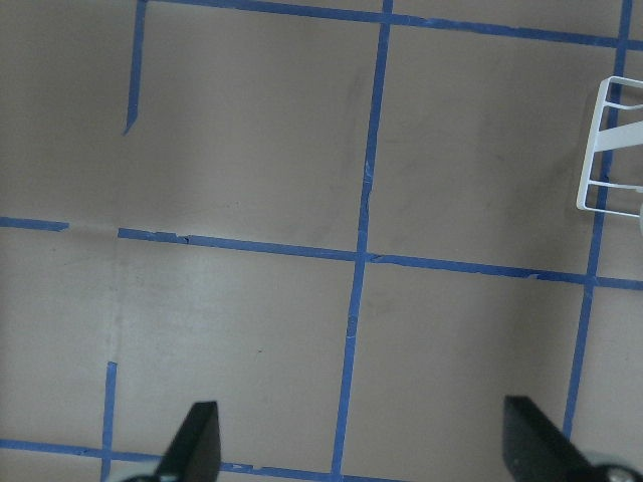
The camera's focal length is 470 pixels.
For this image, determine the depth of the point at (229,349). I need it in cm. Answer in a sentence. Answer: From the lens, the point at (229,349) is about 48.8 cm away.
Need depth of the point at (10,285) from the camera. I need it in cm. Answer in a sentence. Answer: The distance between the lens and the point at (10,285) is 48.5 cm.
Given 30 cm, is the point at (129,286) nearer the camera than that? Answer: No.
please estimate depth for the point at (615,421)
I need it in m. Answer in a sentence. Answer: Measured from the camera, the point at (615,421) is 0.491 m away.
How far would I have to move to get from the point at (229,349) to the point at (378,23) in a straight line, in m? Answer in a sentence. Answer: The segment joining the point at (229,349) and the point at (378,23) has a length of 0.363 m.
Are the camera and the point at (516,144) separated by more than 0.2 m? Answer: Yes.
